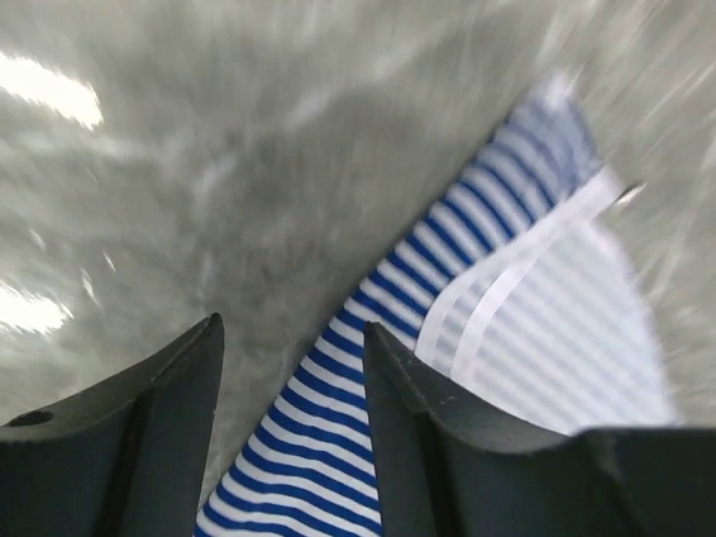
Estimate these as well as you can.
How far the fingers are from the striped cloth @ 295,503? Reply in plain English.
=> The gap is 10.6 centimeters.
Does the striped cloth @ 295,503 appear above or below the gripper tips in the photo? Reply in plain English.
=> In the photo, the striped cloth @ 295,503 is below the gripper tips.
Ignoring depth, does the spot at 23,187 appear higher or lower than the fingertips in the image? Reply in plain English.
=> In the image, the spot at 23,187 appears higher than the fingertips.
